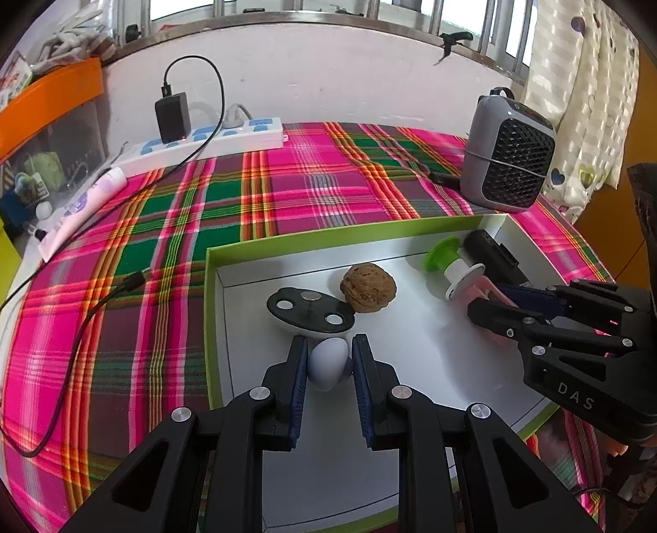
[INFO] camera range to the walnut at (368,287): 13.8 centimetres
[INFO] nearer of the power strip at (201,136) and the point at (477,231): the point at (477,231)
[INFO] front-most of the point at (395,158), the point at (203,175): the point at (203,175)
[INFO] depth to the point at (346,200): 23.5 centimetres
